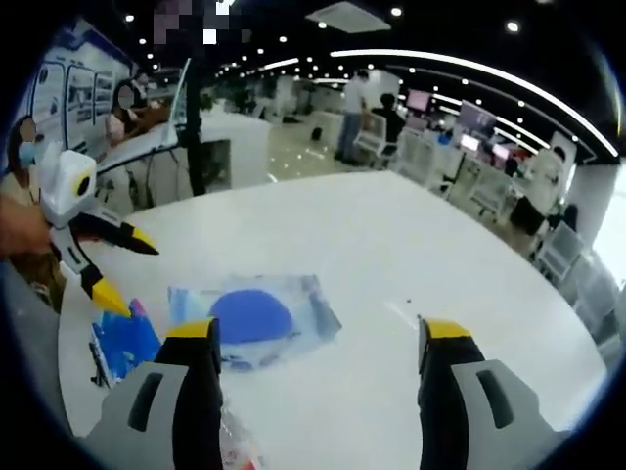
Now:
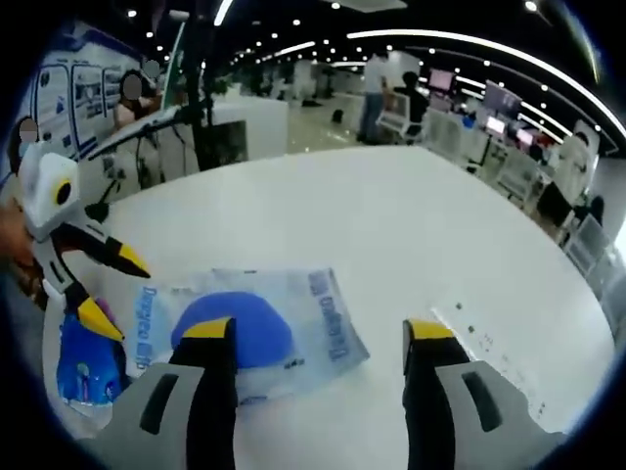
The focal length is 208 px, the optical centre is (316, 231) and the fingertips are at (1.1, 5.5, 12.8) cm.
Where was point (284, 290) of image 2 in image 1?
[283, 288]
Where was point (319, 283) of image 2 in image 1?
[307, 284]
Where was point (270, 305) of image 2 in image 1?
[275, 297]
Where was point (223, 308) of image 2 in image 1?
[240, 301]
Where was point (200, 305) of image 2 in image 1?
[225, 300]
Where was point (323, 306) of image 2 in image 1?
[310, 298]
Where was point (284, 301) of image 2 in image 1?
[284, 295]
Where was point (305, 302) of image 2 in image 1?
[299, 295]
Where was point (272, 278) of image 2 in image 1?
[274, 280]
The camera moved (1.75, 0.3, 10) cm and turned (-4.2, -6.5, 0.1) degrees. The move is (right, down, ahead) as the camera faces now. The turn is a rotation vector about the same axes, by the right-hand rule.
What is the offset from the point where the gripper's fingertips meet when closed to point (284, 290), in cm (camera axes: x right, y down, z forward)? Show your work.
Match in image 1: (283, 288)
Lens distortion: small
With the camera's turn undone = (283, 288) rotated by (4.2, 6.5, -0.1) degrees = (307, 271)
Parallax in x = 307 − 284 = 23 px
Pixels from centre = 307 − 316 = -9 px
Depth = (focal length × move right − pixels from centre × move ahead) ÷ parallax = (208 × 1.75 − (-9) × 10) ÷ 23 = (364 − (-90)) ÷ 23 = 454 ÷ 23 = 19.7 cm
Right of the camera ≈ -3.2 cm
Down from the camera ≈ 5.8 cm
Offset = (right, down, depth) − fingertips = (-3.2, 5.8, 19.7) − (1.1, 5.5, 12.8) = (-4.3, 0.3, 6.9) cm
Would the fingertips close on that exact spot? no
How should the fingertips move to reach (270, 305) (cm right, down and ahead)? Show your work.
Match in image 1: (275, 297)
Lens distortion: small
With the camera's turn undone = (275, 297) rotated by (4.2, 6.5, -0.1) degrees = (300, 280)
Parallax in x = 300 − 270 = 30 px
Pixels from centre = 300 − 316 = -16 px
Depth = (focal length × move right − pixels from centre × move ahead) ÷ parallax = (208 × 1.75 − (-16) × 10) ÷ 30 = (364 − (-160)) ÷ 30 = 524 ÷ 30 = 17.5 cm
Right of the camera ≈ -4.2 cm
Down from the camera ≈ 6.6 cm
Offset = (right, down, depth) − fingertips = (-4.2, 6.6, 17.5) − (1.1, 5.5, 12.8) = (-5.3, 1.1, 4.7) cm
Would the fingertips close on that exact spot? no
